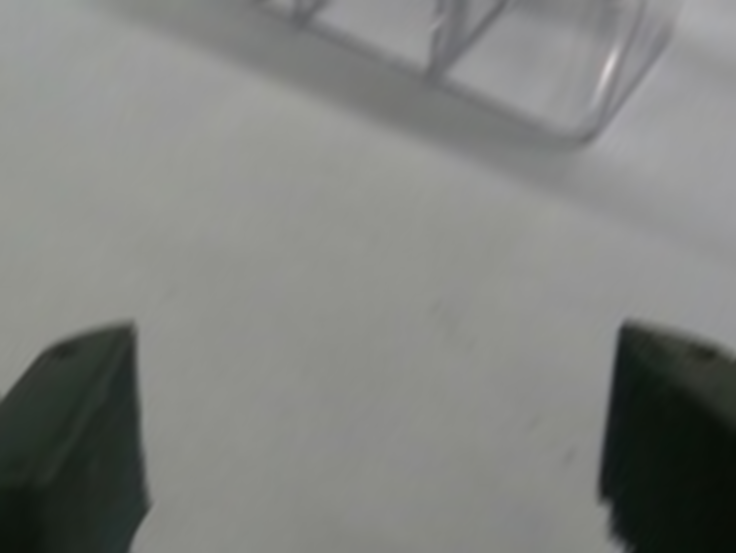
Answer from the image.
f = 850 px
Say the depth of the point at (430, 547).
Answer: Approximately 0.151 metres
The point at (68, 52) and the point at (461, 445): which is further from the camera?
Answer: The point at (68, 52)
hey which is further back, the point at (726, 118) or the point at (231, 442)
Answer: The point at (726, 118)
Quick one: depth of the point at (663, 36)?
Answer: Approximately 0.241 metres
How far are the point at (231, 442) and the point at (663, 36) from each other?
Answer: Approximately 0.164 metres
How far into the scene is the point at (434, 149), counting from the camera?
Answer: Approximately 0.212 metres
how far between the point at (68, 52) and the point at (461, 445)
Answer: Approximately 0.152 metres
